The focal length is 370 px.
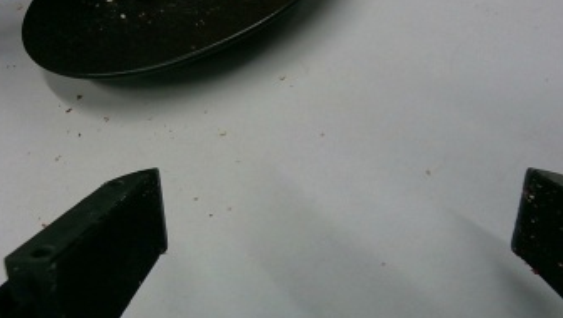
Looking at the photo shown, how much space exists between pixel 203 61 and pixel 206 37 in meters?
0.02

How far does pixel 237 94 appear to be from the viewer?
0.577ft

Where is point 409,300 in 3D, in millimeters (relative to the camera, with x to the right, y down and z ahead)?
(37, 41, 104)

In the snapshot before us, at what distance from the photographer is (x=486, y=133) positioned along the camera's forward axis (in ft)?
0.42

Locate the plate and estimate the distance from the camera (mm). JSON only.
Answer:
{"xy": [160, 34], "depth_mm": 204}

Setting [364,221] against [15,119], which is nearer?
[364,221]

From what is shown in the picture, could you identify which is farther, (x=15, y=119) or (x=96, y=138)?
(x=15, y=119)

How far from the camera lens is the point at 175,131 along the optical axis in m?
0.17

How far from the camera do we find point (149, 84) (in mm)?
199

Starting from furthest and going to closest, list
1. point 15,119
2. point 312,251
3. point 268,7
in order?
point 15,119 > point 268,7 > point 312,251

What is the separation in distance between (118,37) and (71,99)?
44mm

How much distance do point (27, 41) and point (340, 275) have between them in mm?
218

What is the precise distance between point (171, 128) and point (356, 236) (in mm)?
102

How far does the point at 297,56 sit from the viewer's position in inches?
7.10

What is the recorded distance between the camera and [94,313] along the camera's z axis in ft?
0.22

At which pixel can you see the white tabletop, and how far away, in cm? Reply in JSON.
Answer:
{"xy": [302, 119], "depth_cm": 15.6}

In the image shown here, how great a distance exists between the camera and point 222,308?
0.12 meters

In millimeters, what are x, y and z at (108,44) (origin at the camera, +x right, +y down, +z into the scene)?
(-96, -64, 208)

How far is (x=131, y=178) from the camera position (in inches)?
3.40
